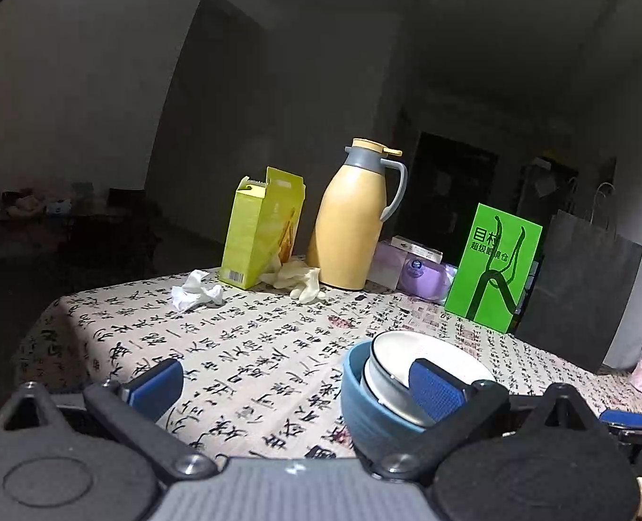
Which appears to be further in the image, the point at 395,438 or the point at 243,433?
the point at 243,433

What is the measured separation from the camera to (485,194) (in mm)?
3832

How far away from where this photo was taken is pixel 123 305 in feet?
1.257

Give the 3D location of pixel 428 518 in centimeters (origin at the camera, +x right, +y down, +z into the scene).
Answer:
(1.8, 4.0, 4.3)

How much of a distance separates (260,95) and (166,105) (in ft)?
3.175

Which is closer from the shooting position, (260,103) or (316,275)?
(316,275)

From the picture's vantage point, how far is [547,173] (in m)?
2.867

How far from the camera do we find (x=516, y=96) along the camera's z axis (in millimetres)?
3269

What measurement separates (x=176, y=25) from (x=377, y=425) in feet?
10.240

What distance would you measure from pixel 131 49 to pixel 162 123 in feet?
2.500

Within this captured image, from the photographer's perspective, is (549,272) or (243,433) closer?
(243,433)

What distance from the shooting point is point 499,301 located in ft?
2.533

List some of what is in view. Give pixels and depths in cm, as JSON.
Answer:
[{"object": "yellow-green box", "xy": [261, 232], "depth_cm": 56.4}, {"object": "yellow thermos jug", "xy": [353, 225], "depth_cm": 71.3}, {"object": "dark paper bag", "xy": [583, 286], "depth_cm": 67.2}, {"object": "green sign", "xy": [493, 267], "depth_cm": 77.7}]

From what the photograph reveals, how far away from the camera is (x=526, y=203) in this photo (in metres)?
3.010

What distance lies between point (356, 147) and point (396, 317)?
361 mm

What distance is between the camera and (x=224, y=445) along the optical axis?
0.237 metres

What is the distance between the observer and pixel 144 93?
2.294 meters

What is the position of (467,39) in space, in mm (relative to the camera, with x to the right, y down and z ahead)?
(1404, -2077, 2632)
